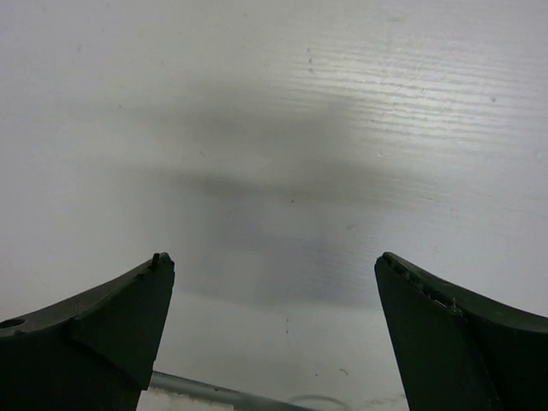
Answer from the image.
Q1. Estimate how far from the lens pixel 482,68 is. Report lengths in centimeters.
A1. ~16.9 cm.

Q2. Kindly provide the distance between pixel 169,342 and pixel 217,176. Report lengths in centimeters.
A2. ~13.9 cm.

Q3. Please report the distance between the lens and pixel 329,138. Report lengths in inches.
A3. ~7.6 in.

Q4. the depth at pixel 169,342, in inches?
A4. ~10.1 in.

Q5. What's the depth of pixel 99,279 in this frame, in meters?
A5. ~0.250 m.

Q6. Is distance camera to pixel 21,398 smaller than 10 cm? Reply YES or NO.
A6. YES.

